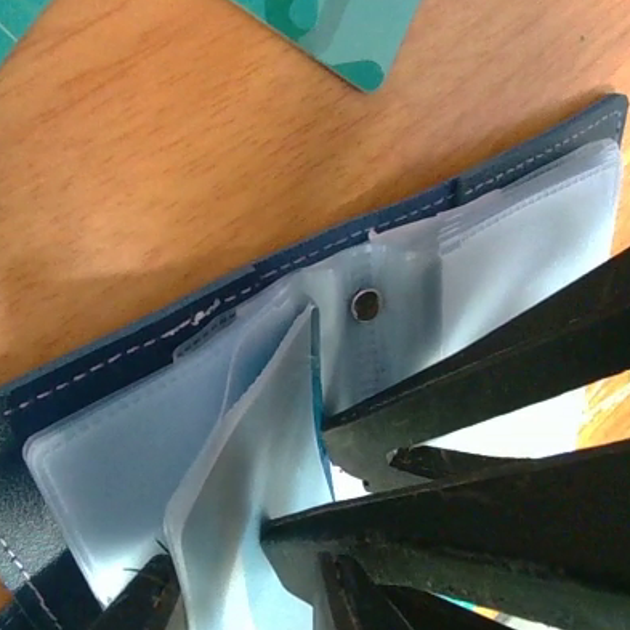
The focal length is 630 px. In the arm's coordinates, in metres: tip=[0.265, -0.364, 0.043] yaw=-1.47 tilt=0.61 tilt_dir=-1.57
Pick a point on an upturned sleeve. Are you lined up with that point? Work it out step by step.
Upturned sleeve: pixel (247, 467)
Where the gripper would land if it went straight down: (211, 539)
Offset right in the image ~ 0.011 m
Offset up in the image ~ 0.008 m
Image right, in the arm's axes = (cos(yaw), sin(yaw)) = (cos(-1.47), sin(-1.47)) = (0.101, -0.995)
Image up, in the arm's axes = (-sin(yaw), cos(yaw)) = (0.995, 0.101)
Move = offset right * image right + offset up * image up = 0.011 * (0.101, -0.995) + 0.008 * (0.995, 0.101) = (0.009, -0.010) m
Goal = tip + move = (0.265, -0.364) + (0.009, -0.010) = (0.274, -0.374) m
Length of the move = sqrt(0.009**2 + (-0.010)**2) = 0.013 m
Lined up (within 0.02 m)? 0.013 < 0.02, so yes
